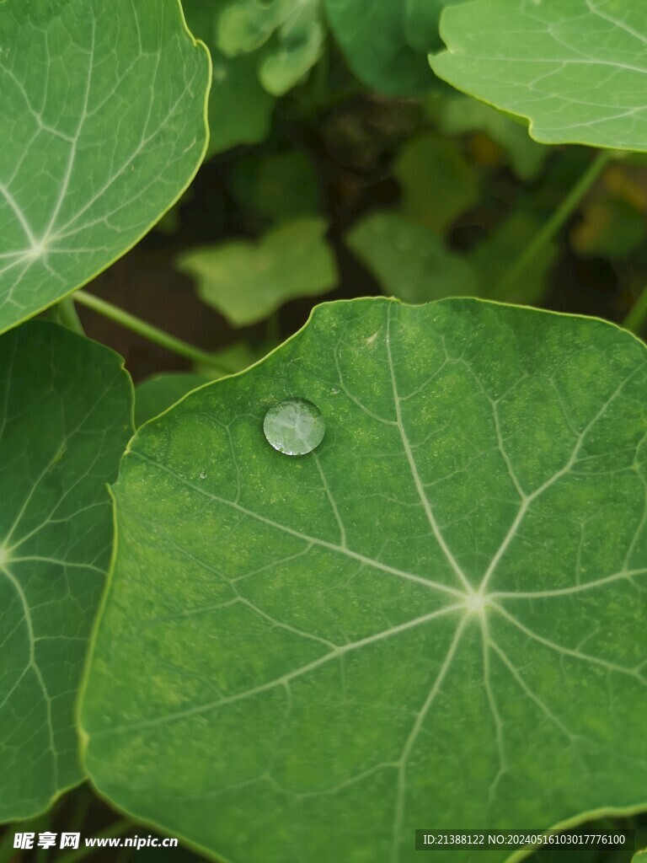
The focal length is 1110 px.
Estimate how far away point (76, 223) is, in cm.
13.0
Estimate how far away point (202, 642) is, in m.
0.113
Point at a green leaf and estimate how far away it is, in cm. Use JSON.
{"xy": [264, 271], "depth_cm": 17.8}
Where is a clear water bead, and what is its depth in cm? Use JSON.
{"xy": [294, 426], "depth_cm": 11.7}
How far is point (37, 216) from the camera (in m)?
0.132
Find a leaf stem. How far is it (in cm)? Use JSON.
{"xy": [150, 330], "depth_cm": 15.6}
